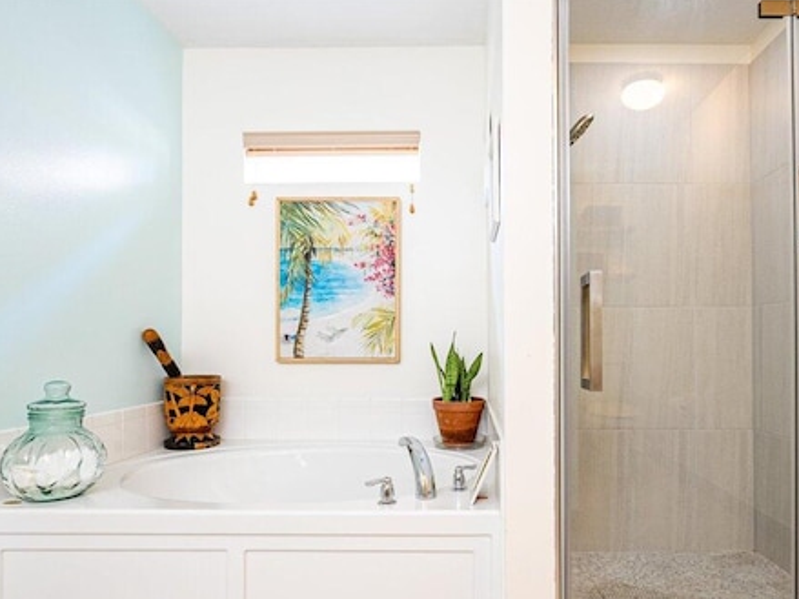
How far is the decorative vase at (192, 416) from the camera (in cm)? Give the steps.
Endpoints: (192, 375), (192, 449)
Real size: about 33.3 cm
Size in pixels = 449 - 375 = 74 px
Focal length: about 670 px
Depth = focal length * real size / size in pixels = 670 * 33.3 / 74 = 301.5 cm
